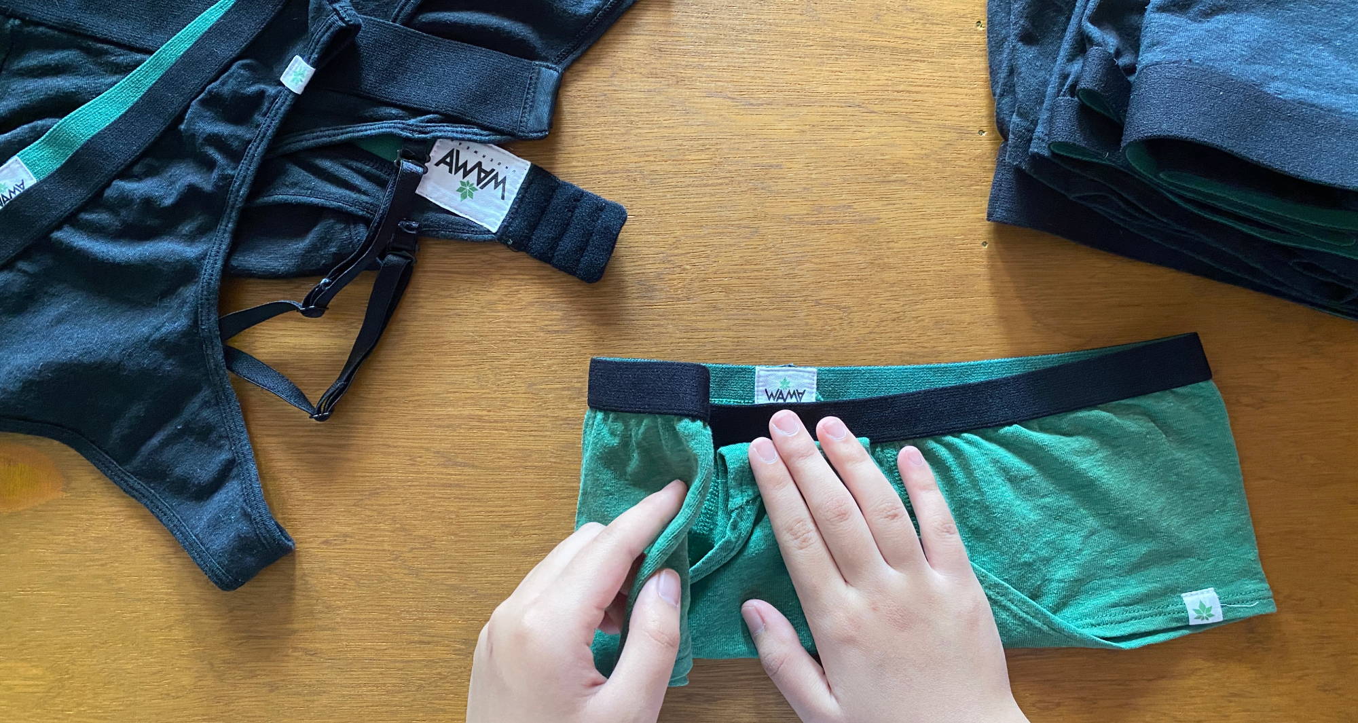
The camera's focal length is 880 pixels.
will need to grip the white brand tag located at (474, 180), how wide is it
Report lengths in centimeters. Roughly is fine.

about 4cm

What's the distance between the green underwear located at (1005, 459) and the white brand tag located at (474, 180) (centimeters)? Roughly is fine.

about 28cm

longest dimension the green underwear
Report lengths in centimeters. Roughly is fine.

about 30cm

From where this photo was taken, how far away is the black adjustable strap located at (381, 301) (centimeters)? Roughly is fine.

about 41cm

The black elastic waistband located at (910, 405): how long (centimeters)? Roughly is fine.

about 28cm

